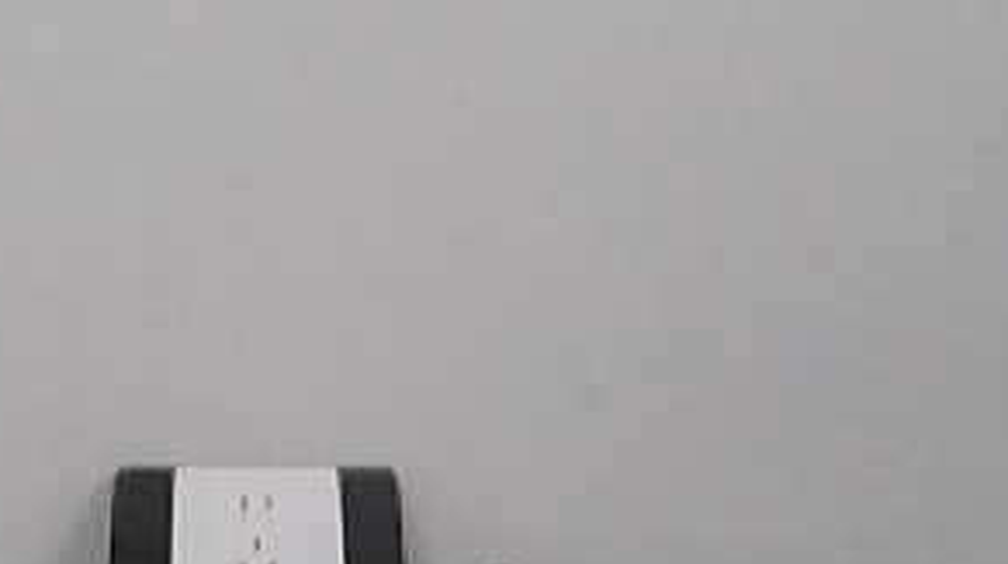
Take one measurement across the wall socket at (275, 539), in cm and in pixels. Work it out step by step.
Real size ≈ 8.2 cm
Opposite edges: (174, 539), (341, 539)
Apparent size = 341 - 174 = 167 px
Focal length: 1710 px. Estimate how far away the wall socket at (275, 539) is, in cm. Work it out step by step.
Depth = focal length * real size / apparent size = 1710 * 8.2 / 167 = 84.0 cm
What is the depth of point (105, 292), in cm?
86.7
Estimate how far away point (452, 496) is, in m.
0.897
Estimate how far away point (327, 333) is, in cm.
87.4
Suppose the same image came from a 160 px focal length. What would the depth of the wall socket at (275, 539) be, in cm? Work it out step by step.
Depth = focal length * real size / apparent size = 160 * 8.2 / 167 = 7.9 cm
